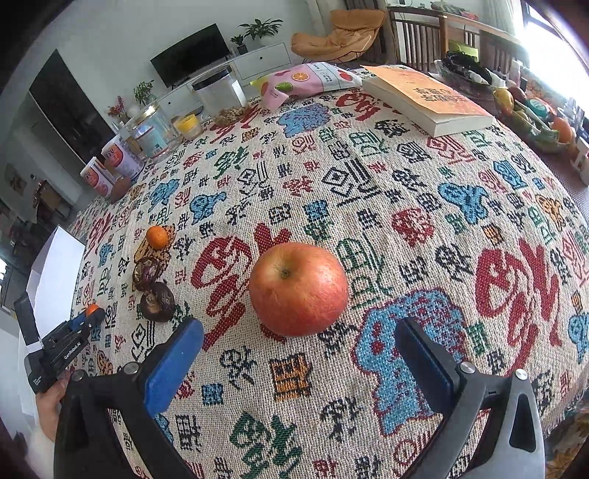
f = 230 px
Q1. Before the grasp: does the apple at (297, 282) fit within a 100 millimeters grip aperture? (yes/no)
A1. Yes.

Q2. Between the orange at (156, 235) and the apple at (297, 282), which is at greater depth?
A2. orange

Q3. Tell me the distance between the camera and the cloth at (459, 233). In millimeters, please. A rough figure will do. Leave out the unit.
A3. 168

